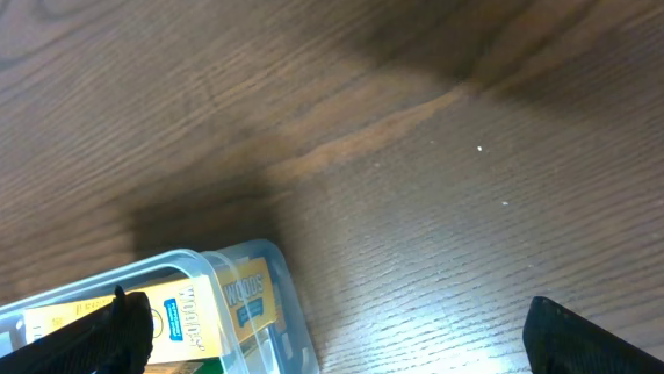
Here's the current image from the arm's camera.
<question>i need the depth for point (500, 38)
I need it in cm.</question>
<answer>21.6</answer>
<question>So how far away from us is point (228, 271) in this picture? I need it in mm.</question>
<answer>201</answer>
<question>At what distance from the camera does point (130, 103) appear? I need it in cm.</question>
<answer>30.3</answer>
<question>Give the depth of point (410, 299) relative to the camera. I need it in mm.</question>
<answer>241</answer>
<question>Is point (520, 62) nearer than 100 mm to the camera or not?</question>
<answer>no</answer>
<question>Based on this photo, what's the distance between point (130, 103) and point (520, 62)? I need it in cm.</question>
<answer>28.4</answer>
